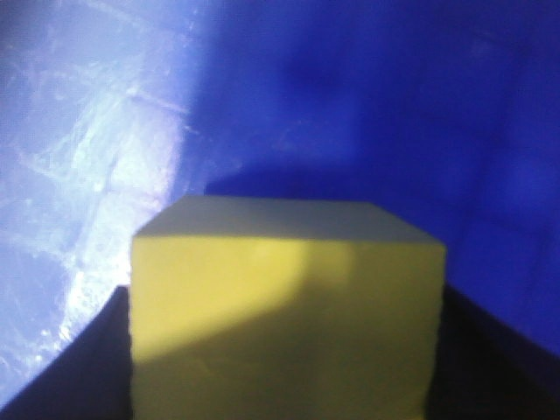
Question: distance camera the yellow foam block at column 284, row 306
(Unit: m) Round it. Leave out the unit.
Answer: 0.08

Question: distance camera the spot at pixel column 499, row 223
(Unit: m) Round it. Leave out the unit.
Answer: 0.14

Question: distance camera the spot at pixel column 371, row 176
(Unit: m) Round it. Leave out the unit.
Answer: 0.14

